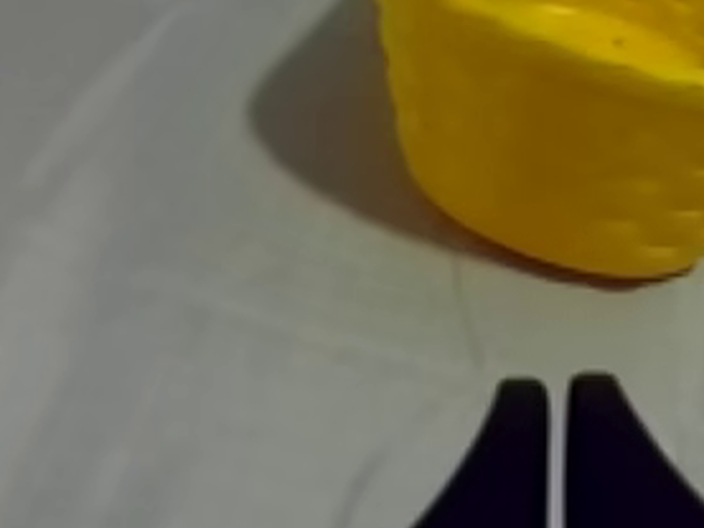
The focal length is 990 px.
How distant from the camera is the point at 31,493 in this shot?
0.301 m

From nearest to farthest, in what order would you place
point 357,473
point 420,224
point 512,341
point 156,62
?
1. point 357,473
2. point 512,341
3. point 420,224
4. point 156,62

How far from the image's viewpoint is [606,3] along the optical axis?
51.9cm

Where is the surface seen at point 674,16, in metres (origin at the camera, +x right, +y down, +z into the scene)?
(0.175, -0.137, 0.508)

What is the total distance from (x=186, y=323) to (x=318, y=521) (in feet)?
0.309

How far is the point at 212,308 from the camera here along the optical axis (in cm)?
36.7

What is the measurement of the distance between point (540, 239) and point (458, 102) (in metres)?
0.067

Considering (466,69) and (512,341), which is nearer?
(466,69)

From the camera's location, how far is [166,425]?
12.89 inches

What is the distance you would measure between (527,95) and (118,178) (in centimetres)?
18.1

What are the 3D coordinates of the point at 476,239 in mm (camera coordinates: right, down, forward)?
(52, -10, 407)

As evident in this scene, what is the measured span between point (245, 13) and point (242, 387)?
240 millimetres

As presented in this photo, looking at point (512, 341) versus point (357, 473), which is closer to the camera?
point (357, 473)

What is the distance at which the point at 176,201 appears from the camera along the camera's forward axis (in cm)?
40.4

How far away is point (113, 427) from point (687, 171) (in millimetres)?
218

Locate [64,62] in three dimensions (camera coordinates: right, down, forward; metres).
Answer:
(-0.144, -0.096, 0.463)

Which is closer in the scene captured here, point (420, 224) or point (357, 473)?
point (357, 473)

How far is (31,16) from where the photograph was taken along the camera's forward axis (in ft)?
1.601

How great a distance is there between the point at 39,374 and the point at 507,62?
19.5cm

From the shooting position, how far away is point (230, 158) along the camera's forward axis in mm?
427

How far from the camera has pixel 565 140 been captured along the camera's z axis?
33.4cm

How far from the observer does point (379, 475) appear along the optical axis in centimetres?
32.2

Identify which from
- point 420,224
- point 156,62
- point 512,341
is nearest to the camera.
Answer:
point 512,341
